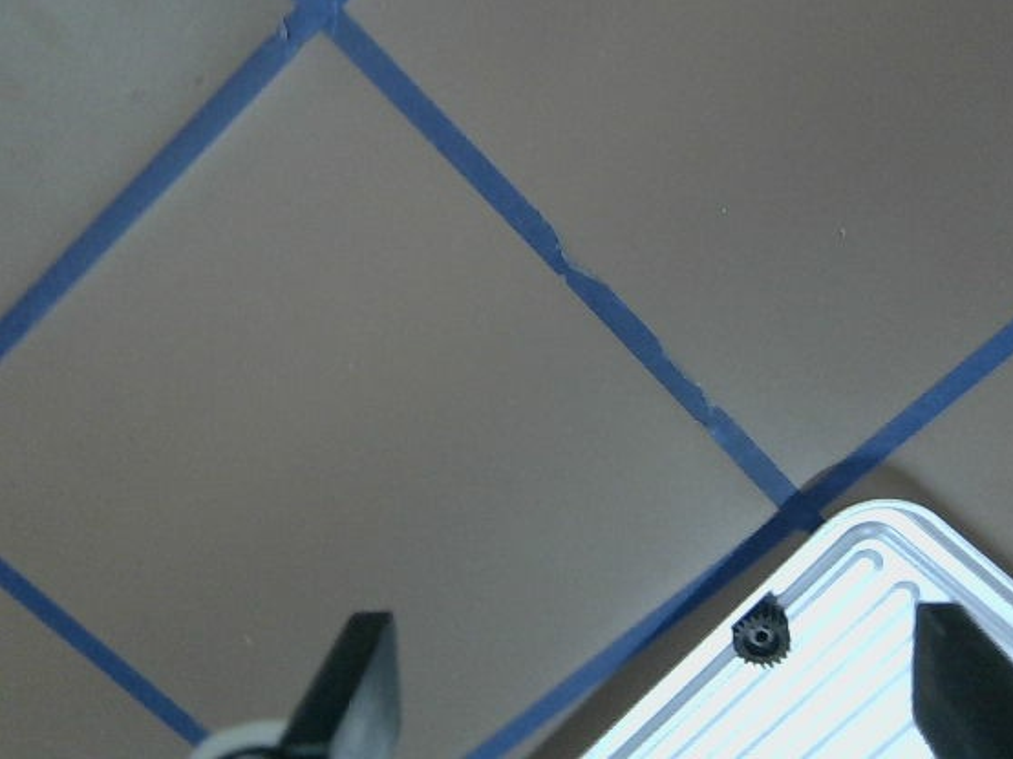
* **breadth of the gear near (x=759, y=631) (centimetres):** 2
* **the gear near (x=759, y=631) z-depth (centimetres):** 32
